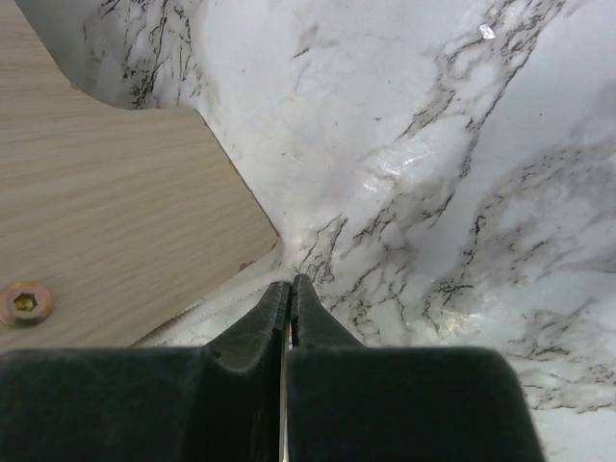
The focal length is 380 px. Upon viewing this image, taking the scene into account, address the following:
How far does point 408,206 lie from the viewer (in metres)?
0.139

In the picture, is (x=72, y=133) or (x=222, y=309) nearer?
(x=72, y=133)

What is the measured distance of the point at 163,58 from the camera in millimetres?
171

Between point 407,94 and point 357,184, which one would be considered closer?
point 407,94

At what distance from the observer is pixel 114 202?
123 mm

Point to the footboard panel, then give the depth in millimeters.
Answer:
[115,192], 125 millimeters

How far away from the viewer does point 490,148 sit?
119 millimetres

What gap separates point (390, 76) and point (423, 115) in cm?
1.7

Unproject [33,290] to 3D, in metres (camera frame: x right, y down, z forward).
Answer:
(-0.071, 0.014, 0.095)

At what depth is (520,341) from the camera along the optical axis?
136 millimetres

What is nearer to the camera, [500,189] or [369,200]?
[500,189]

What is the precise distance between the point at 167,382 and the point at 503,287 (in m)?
0.129

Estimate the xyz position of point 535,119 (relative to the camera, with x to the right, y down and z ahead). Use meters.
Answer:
(0.067, -0.034, 0.111)

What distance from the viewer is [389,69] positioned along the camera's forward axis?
0.413 feet

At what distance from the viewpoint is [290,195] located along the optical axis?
0.163 meters

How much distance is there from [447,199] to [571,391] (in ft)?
0.269

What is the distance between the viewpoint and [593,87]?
0.335ft
